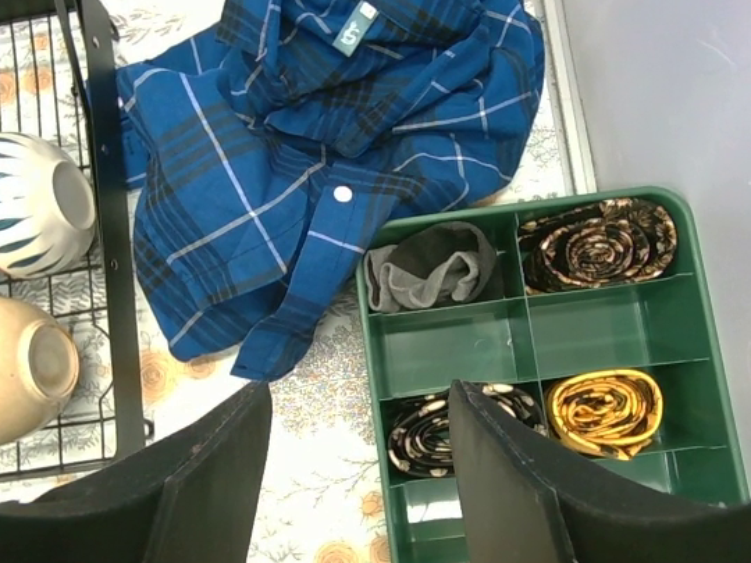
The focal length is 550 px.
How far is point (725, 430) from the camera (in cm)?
35.8
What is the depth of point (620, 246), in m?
0.411
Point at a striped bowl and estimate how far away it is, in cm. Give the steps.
Location: (24, 198)
Opposite edges: (5, 134), (47, 272)
Size in pixels = sqrt((47 - 5)^2 + (272 - 134)^2) = 144 px
True size: about 10.2 cm
Distance = focal length * true size / size in pixels = 550 * 10.2 / 144 = 39.0 cm
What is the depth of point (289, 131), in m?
0.438
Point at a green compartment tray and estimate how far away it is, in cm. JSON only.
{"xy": [512, 337], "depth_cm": 44.7}
